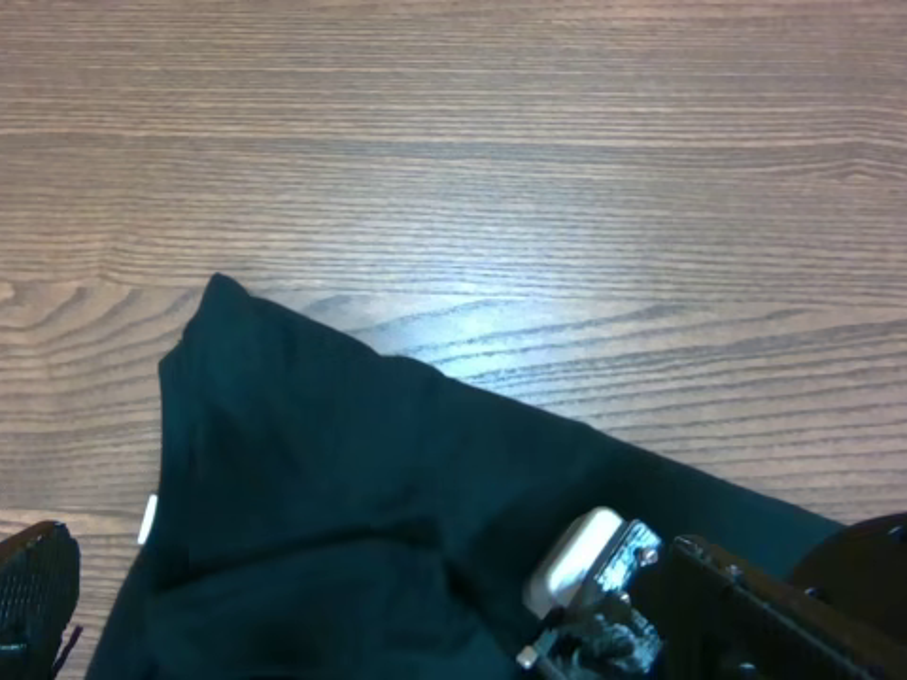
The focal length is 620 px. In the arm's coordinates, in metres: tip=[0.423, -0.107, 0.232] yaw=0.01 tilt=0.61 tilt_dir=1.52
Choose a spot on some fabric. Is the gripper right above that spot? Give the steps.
Fabric: pixel (376, 490)
Where the gripper would land: (353, 474)
Error right in the image ~ 0.012 m
Error up in the image ~ -0.007 m
Image right, in the arm's axes = (cos(yaw), sin(yaw)) = (cos(0.01), sin(0.01)) = (1.000, 0.010)
Image up, in the arm's axes = (-sin(yaw), cos(yaw)) = (-0.010, 1.000)
Move = error right * image right + error up * image up = 0.012 * (1.000, 0.010) + (-0.007) * (-0.010, 1.000) = (0.012, -0.007) m
Target = tip + move = (0.423, -0.107) + (0.012, -0.007) = (0.435, -0.114) m
Length of the move = sqrt(0.012**2 + (-0.007)**2) = 0.014 m
Lined up (within 0.02 m)? 0.014 < 0.02, so yes
